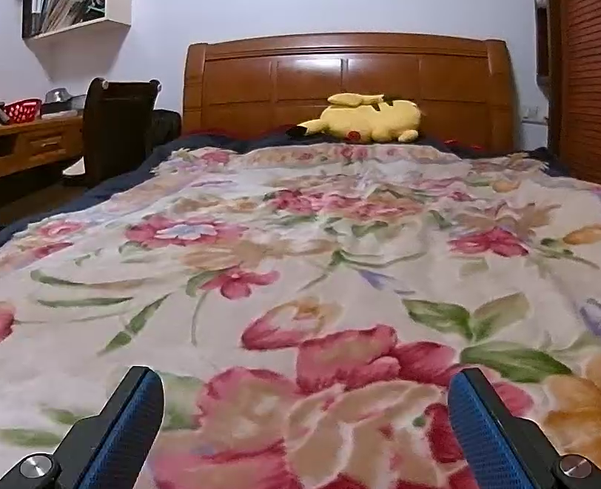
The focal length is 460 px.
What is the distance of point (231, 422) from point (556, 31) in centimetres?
167.1

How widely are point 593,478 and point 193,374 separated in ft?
1.073

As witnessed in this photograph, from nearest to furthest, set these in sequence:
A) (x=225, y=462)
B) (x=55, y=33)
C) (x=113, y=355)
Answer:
1. (x=225, y=462)
2. (x=113, y=355)
3. (x=55, y=33)

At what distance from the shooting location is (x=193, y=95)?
1.981 meters

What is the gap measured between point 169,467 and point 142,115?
156.1cm

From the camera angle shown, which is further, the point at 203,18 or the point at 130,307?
the point at 203,18

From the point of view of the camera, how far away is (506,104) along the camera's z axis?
1769 mm

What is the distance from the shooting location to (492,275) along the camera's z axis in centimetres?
51.9

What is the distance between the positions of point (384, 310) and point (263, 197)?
63.8cm

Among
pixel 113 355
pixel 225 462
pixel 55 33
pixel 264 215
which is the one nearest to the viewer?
pixel 225 462

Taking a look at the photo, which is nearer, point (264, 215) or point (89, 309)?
point (89, 309)

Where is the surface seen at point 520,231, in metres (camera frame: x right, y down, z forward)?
(0.342, -0.022, 0.673)

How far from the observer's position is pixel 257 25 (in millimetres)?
1924

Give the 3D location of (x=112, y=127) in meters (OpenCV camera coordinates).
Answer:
(-0.612, -0.385, 1.413)

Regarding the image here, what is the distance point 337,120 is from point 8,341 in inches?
57.78

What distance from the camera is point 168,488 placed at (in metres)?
0.228

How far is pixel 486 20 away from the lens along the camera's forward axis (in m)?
1.752

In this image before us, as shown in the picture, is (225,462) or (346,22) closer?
(225,462)

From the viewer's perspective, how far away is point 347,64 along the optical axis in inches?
72.69

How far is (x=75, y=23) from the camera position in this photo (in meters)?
1.870

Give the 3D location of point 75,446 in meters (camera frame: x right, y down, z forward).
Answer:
(-0.044, 0.039, 0.077)

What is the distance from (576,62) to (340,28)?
3.316 feet

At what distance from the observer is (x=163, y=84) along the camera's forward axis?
6.747 feet
